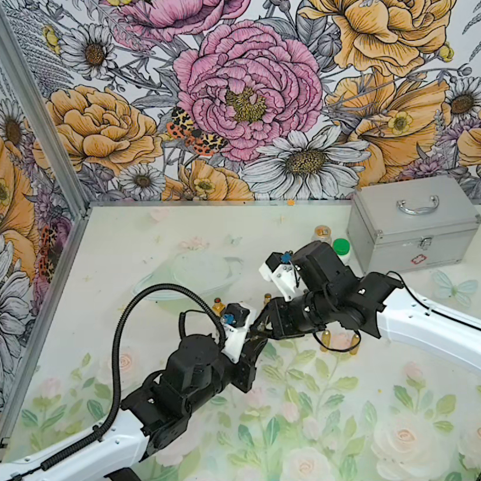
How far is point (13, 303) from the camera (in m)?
0.962
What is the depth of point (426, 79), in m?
1.000
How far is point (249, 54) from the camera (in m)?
0.953
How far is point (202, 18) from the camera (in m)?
0.896
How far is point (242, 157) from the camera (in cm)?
115.8
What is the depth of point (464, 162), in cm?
117.6
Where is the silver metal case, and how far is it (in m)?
(429, 224), 1.018 m
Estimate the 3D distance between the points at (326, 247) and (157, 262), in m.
0.601
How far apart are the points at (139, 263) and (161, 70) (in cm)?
46.4
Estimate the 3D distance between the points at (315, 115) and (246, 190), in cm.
30.1
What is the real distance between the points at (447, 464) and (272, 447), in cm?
32.4
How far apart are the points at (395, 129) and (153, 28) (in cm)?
59.8
